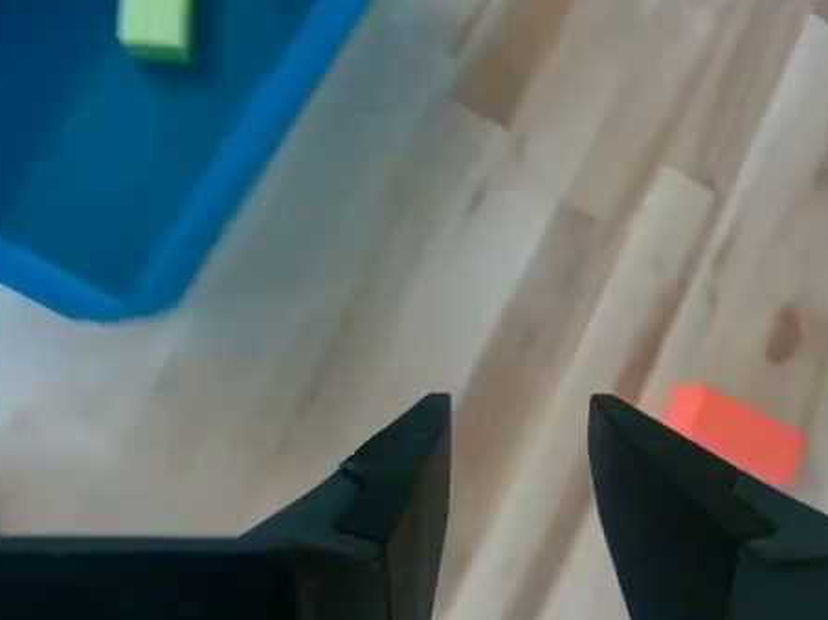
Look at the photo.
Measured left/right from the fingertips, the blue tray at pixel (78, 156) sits 8.2 inches to the left.
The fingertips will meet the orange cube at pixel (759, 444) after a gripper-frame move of 5.2 inches to the right, 4.2 inches down and 6.5 inches forward.
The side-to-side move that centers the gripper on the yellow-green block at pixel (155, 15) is 6.6 inches to the left.
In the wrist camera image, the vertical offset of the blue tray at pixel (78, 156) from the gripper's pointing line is 1.3 inches up.
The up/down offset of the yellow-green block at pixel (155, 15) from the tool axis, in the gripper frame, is 3.9 inches up.
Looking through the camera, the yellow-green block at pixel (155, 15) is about 11.3 inches away.
